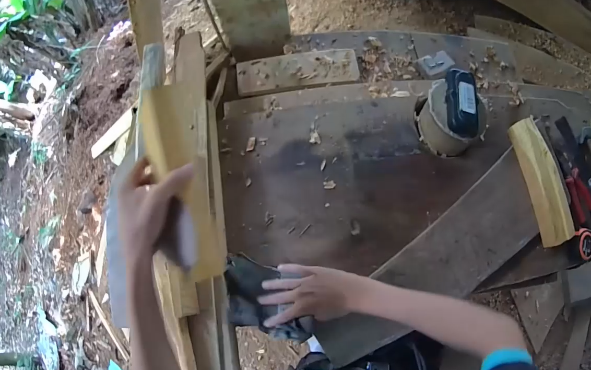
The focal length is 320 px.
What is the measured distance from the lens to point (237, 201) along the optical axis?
0.519 meters

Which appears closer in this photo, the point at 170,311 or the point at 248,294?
the point at 170,311

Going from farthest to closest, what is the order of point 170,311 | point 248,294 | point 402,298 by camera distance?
point 248,294
point 170,311
point 402,298

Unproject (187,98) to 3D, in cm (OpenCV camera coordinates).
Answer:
(-17.9, -15.0, 51.2)

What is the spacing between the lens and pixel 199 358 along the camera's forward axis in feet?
1.379

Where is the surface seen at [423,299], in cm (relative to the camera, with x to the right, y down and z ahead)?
(16.1, 13.4, 35.7)

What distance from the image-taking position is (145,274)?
29.4 cm

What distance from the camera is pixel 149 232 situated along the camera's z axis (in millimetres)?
293

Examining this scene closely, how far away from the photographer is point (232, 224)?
509mm

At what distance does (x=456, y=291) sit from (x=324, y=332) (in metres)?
0.212

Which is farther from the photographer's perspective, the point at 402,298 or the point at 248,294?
the point at 248,294

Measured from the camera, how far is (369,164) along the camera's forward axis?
51.2cm

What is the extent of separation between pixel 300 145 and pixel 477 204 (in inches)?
12.02

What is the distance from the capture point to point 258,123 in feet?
1.783

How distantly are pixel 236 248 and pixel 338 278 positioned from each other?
0.582 ft

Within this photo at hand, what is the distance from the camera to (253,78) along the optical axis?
0.656 m

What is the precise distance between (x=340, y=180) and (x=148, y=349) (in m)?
0.368

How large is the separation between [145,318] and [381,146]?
0.425 metres

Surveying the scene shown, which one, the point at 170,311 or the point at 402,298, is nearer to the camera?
the point at 402,298

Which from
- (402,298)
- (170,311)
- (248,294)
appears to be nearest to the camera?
(402,298)

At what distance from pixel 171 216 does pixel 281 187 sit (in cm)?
23.6

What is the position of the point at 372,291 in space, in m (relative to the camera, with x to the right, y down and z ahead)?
(0.100, 0.131, 0.384)

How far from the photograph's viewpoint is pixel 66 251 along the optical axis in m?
2.589
